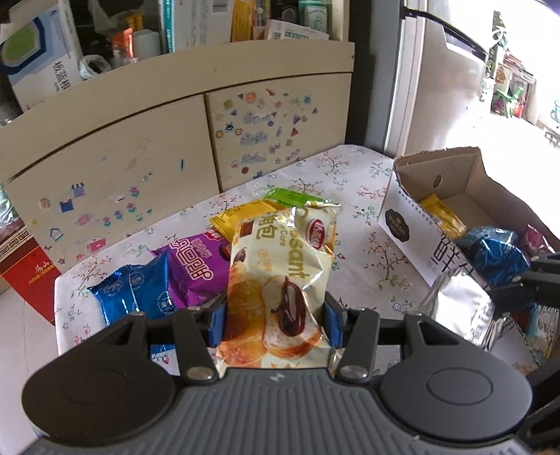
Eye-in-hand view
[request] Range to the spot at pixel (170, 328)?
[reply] approximately 0.087 m
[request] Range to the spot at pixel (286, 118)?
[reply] approximately 0.363 m
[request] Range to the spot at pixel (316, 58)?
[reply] approximately 0.324 m
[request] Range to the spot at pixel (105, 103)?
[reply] approximately 0.202 m
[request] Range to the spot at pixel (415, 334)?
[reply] approximately 0.073 m
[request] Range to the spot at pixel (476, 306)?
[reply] approximately 0.116 m
